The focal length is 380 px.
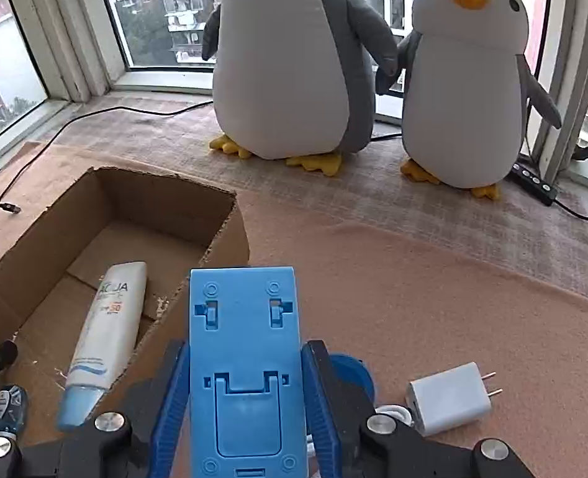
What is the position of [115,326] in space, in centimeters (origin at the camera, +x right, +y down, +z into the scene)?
(-12.0, 6.0, 23.5)

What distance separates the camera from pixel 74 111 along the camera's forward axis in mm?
566

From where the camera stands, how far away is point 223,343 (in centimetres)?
11.8

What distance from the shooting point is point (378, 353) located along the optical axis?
0.251 m

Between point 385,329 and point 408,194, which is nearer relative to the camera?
point 385,329

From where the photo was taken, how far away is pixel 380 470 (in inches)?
2.66

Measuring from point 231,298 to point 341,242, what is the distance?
0.670ft

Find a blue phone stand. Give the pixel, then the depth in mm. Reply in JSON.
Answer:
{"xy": [243, 380], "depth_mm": 113}

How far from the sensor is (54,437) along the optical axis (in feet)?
0.666

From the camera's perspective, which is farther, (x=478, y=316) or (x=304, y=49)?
(x=304, y=49)

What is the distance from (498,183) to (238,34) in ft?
0.995

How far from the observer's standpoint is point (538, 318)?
255mm

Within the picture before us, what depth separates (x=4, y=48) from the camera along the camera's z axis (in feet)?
1.475

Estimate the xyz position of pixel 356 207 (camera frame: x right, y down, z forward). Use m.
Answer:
(0.058, -0.030, 0.352)

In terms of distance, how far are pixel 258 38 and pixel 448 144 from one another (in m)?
0.198

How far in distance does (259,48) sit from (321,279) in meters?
0.216

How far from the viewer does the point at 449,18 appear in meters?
0.257

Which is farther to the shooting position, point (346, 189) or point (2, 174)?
point (2, 174)
